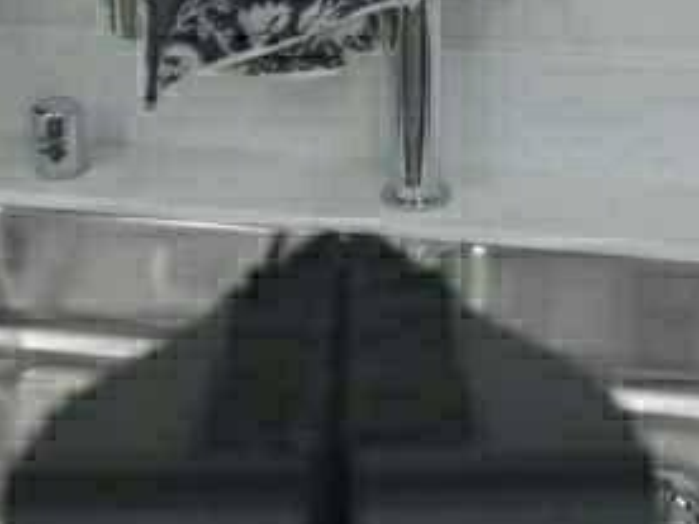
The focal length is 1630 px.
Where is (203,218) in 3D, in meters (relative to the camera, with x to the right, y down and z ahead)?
(-0.103, -0.030, 1.160)

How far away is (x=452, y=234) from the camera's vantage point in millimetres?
1126

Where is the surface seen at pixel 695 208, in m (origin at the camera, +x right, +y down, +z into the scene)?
(0.243, -0.037, 1.145)

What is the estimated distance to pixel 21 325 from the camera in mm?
1225

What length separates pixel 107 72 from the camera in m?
1.25

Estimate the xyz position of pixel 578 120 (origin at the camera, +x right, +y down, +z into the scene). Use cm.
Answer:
(16.5, -10.2, 117.4)

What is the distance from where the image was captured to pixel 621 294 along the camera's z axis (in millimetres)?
1103

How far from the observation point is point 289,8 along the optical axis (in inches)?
41.41

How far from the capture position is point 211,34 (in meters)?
1.05

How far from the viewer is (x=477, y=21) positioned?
3.803ft

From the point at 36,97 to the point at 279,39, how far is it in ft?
0.94

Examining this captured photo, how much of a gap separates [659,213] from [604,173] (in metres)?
0.06

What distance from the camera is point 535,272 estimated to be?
3.638 feet

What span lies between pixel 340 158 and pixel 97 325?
0.22 meters

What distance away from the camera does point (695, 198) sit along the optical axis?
115.6 centimetres

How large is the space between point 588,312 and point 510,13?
0.22 m
